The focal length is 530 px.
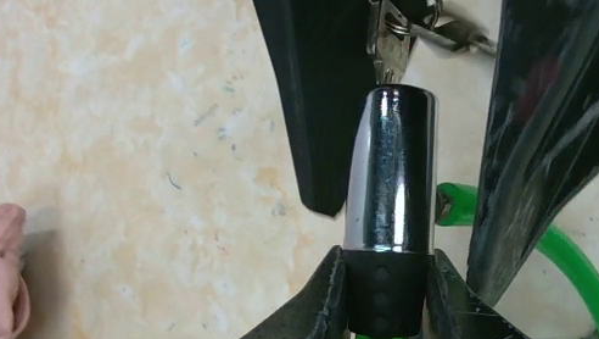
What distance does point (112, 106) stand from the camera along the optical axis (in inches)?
18.27

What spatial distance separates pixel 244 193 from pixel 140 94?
0.140 meters

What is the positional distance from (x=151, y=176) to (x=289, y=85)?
0.313 meters

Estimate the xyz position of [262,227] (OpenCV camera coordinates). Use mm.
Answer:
(-23, 38, 353)

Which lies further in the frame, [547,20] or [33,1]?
[33,1]

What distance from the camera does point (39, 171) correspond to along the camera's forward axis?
0.503 metres

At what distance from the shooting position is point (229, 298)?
35.7cm

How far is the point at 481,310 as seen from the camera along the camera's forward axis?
0.093 metres

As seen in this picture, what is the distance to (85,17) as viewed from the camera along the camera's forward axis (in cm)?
51.1

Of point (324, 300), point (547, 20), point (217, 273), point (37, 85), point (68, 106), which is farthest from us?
point (37, 85)

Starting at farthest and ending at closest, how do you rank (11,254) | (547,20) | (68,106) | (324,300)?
(68,106) → (11,254) → (324,300) → (547,20)

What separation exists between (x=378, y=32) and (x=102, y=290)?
0.358 meters

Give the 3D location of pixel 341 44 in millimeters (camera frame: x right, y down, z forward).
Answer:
(11, -31, 133)

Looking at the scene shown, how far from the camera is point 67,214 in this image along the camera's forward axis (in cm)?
47.0

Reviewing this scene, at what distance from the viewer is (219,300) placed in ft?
1.185

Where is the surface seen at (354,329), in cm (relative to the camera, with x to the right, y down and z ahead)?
(1.3, 3.6, 11.6)

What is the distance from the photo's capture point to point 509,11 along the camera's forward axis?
0.075m

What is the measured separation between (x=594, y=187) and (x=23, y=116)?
19.51 inches

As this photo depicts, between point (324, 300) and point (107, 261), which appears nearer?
point (324, 300)

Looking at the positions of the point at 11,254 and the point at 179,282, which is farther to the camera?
the point at 11,254

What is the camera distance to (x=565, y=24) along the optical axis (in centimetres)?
7.0

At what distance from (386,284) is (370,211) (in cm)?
1.7

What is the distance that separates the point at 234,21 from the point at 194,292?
0.646 feet
